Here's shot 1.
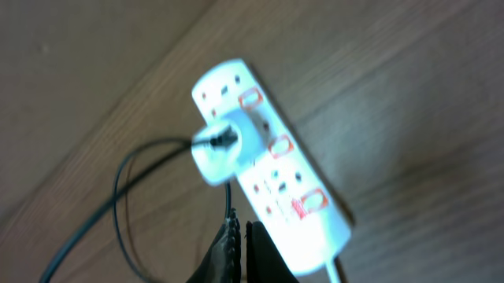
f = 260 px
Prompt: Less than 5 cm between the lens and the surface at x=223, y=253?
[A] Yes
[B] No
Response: [B]

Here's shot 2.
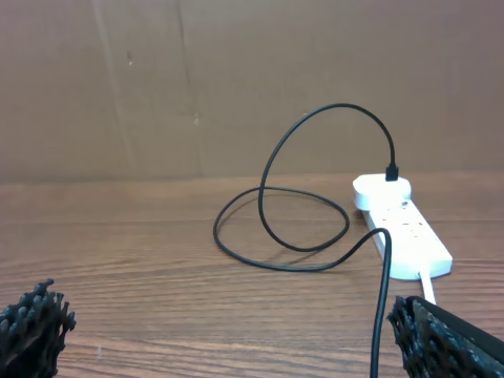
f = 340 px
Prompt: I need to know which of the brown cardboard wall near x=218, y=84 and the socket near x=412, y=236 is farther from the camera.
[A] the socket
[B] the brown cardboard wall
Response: [B]

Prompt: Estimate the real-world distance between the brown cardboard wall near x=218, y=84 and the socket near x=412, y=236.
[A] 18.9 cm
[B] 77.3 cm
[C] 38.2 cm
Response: [C]

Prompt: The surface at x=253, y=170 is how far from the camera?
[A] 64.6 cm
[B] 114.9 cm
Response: [A]

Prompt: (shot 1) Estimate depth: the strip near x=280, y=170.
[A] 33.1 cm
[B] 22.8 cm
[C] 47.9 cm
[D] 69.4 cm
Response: [B]

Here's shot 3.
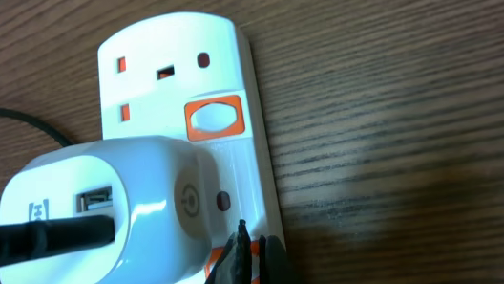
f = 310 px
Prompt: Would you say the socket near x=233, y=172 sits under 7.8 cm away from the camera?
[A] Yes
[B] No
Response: [B]

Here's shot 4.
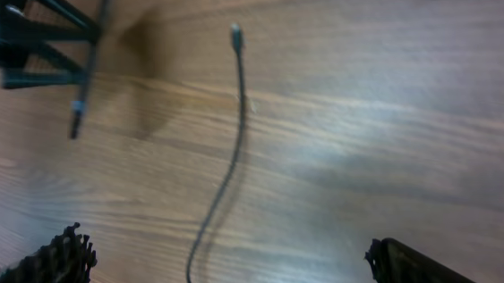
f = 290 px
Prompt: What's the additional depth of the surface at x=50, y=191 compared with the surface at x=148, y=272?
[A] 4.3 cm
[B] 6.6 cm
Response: [B]

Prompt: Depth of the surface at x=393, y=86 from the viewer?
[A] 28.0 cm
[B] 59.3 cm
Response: [A]

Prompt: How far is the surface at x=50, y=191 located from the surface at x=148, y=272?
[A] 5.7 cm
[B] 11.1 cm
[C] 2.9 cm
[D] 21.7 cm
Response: [D]

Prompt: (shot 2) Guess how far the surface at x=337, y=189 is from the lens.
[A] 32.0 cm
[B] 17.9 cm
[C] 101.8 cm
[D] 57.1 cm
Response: [D]

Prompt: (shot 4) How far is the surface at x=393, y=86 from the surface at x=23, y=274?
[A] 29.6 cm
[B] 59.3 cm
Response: [A]

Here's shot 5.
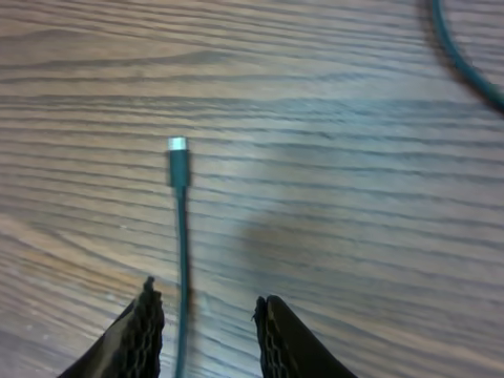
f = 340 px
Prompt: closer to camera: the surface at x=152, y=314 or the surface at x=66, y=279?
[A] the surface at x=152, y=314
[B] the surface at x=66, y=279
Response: [A]

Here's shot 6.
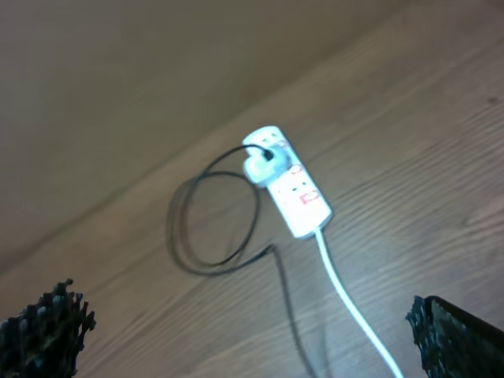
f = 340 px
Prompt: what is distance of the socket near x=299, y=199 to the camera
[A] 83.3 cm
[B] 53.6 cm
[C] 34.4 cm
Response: [B]

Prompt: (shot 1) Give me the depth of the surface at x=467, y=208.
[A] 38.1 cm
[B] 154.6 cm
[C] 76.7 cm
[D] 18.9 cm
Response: [D]

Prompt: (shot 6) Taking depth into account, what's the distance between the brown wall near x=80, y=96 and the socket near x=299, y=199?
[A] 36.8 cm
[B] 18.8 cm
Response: [A]

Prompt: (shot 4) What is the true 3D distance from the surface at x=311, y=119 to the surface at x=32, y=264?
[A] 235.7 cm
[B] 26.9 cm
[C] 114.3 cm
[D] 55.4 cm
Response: [B]

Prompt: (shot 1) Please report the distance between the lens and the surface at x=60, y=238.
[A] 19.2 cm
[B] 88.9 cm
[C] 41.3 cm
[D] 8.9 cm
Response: [C]

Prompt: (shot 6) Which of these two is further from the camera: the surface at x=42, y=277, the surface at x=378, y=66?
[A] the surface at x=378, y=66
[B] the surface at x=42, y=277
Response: [B]

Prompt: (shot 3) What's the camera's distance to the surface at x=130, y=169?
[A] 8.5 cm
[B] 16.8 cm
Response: [A]

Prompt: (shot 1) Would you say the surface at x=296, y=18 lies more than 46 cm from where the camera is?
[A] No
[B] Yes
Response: [A]

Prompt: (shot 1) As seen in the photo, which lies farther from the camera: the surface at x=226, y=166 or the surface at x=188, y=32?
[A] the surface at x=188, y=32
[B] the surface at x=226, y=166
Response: [A]

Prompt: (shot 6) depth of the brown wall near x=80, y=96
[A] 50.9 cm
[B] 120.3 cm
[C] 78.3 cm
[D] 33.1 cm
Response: [A]

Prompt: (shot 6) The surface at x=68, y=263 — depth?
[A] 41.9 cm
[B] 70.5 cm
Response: [B]

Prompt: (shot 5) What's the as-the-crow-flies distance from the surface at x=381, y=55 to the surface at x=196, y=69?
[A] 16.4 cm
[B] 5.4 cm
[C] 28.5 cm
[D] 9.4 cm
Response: [D]

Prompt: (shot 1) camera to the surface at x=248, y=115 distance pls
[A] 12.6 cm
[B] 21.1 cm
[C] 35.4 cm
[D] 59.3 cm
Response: [B]

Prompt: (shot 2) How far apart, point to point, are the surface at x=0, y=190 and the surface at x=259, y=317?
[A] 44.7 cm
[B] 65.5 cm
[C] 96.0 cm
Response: [B]

